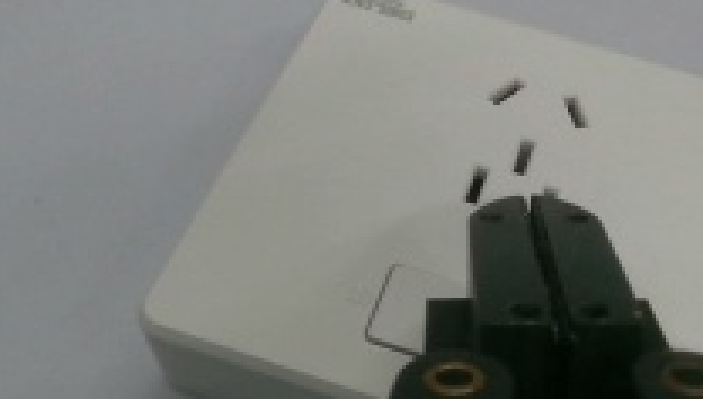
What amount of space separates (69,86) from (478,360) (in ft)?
0.424

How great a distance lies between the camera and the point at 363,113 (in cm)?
13.5

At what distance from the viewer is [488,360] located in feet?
0.239

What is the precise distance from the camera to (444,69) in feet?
0.463

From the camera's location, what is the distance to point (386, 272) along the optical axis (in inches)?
4.59

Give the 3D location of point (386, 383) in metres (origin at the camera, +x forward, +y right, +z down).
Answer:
(0.106, 0.005, 0.027)

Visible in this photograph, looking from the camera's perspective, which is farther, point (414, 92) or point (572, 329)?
point (414, 92)

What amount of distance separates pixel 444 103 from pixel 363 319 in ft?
0.152

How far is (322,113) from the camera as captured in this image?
0.135 m

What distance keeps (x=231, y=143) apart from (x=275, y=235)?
47 mm

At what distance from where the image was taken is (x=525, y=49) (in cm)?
14.4

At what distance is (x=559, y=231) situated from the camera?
9.1cm

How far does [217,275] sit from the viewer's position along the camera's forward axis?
0.117m

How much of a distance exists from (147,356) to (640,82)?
106 millimetres

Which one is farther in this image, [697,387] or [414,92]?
[414,92]

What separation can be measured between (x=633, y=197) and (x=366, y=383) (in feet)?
0.189

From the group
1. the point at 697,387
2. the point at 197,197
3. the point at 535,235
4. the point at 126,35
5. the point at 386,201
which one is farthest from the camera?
the point at 126,35

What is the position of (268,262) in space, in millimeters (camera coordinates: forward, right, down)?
(118, -13, 10)

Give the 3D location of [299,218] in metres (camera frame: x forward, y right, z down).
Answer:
(0.122, -0.008, 0.003)

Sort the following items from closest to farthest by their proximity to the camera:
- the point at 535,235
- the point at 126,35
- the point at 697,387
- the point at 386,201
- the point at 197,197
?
the point at 697,387
the point at 535,235
the point at 386,201
the point at 197,197
the point at 126,35

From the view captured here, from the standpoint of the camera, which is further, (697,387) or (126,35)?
(126,35)

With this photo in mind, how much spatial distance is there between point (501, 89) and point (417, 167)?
2.6 cm

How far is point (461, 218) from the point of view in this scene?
0.401 feet
